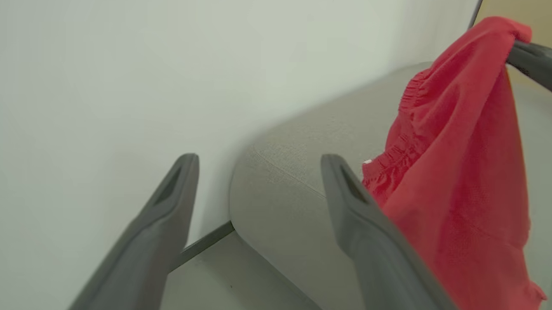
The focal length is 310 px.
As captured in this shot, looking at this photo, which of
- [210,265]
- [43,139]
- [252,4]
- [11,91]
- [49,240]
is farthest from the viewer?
[210,265]

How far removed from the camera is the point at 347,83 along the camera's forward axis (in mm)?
930

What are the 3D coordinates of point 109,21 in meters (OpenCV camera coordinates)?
(-0.222, -0.178, 0.385)

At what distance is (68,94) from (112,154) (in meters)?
0.123

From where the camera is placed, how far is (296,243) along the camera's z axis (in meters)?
0.551

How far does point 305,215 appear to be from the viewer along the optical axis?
1.740 ft

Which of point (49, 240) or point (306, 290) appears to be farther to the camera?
point (306, 290)

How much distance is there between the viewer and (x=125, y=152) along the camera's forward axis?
502 millimetres

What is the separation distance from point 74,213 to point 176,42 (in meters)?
0.316

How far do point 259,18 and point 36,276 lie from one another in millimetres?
579

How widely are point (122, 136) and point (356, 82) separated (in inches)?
28.23

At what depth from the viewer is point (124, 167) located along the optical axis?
515 mm

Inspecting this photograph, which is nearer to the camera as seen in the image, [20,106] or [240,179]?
[20,106]

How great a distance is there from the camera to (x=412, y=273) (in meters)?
0.072

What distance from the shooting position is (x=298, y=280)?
578 millimetres

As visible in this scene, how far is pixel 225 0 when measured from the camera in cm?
49.5

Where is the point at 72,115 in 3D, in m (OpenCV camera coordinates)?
(-0.282, -0.053, 0.412)

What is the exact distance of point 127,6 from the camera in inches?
15.44

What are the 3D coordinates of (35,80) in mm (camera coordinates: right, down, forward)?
(-297, -91, 358)

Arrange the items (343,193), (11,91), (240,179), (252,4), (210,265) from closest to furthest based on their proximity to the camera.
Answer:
(343,193) → (11,91) → (252,4) → (240,179) → (210,265)

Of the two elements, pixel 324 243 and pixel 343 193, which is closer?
pixel 343 193

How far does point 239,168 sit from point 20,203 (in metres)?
0.350

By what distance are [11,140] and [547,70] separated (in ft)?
1.747
